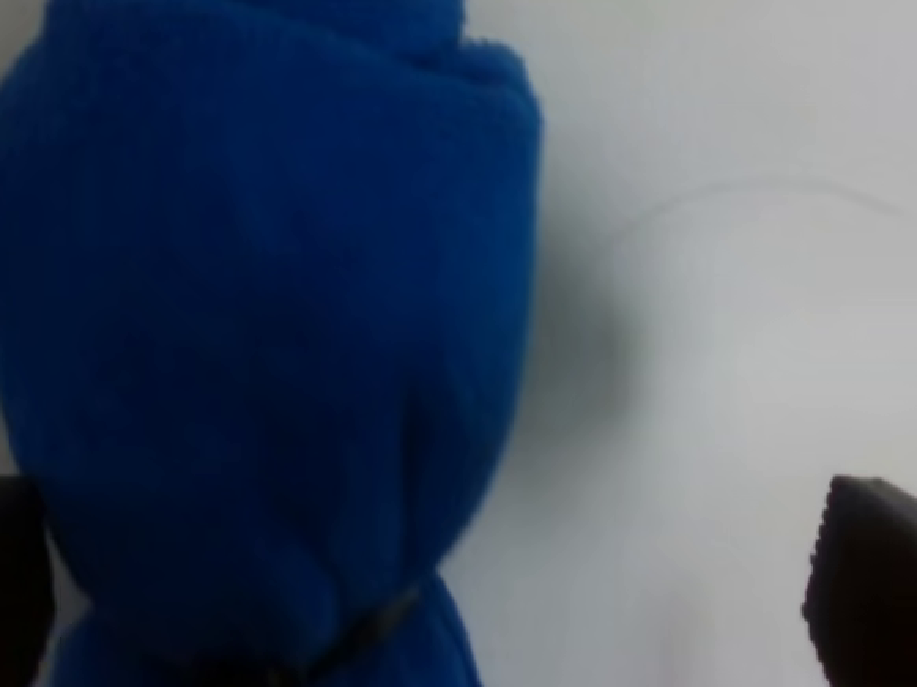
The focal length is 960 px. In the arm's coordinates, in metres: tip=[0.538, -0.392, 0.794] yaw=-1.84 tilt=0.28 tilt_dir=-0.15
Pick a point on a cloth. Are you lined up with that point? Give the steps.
Cloth: at (249, 222)
Where the gripper would land: (430, 453)
Gap right in the image ≈ -0.021 m
Gap up in the image ≈ 0.041 m
Image right, in the arm's axes = (cos(yaw), sin(yaw)) = (cos(-1.84), sin(-1.84)) = (-0.266, -0.964)
Image up, in the arm's axes = (-sin(yaw), cos(yaw)) = (0.964, -0.266)
Move = gap right × image right + gap up × image up = -0.021 × (-0.266, -0.964) + 0.041 × (0.964, -0.266) = (0.045, 0.009) m
Target = tip + move = (0.538, -0.392) + (0.045, 0.009) = (0.583, -0.383) m
Length of the move = √(0.045² + 0.009²) = 0.046 m
Lined up (within 0.02 m)? 0.046 ≥ 0.02, so no
